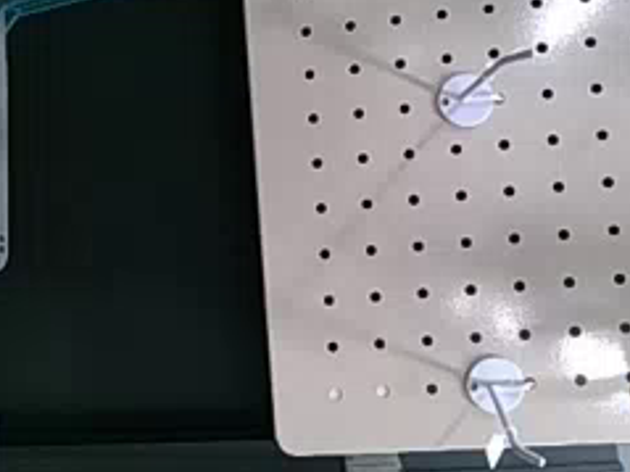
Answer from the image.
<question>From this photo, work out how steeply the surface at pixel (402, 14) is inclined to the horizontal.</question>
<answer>around 2°</answer>
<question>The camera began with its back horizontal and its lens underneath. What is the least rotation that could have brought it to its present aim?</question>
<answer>around 3°</answer>
